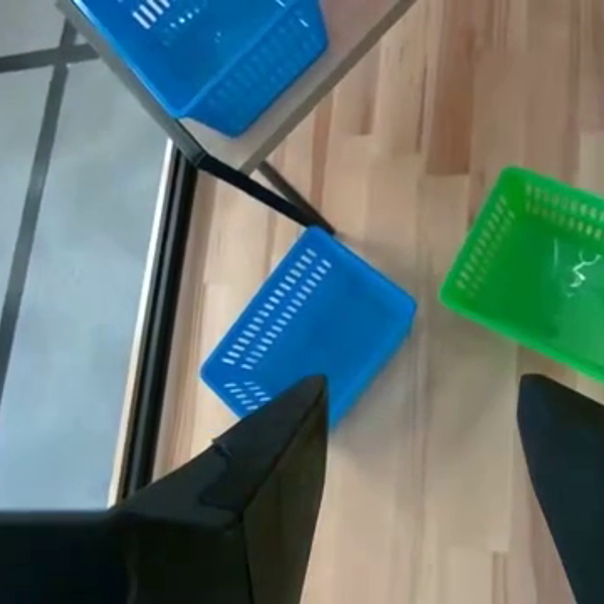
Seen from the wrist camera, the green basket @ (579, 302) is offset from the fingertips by 0.138 meters to the right.
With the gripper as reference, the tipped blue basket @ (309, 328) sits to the left.
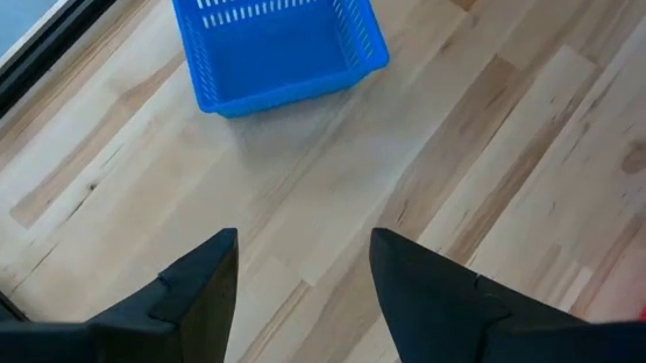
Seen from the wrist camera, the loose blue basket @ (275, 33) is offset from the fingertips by 0.012 meters to the left.
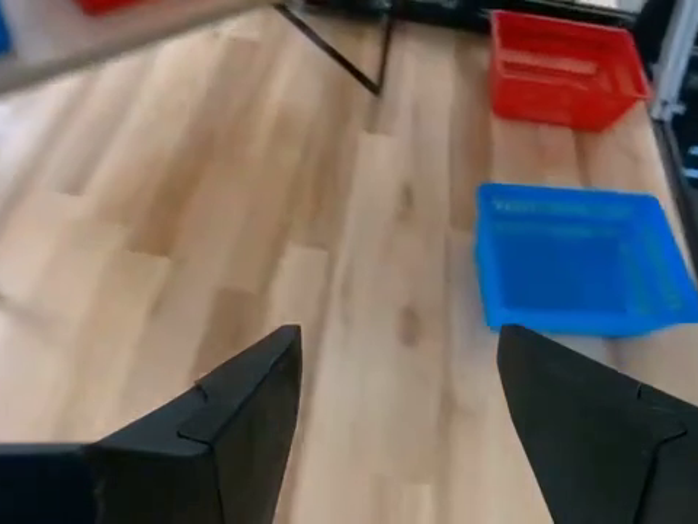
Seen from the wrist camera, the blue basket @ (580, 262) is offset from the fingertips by 0.177 meters to the right.
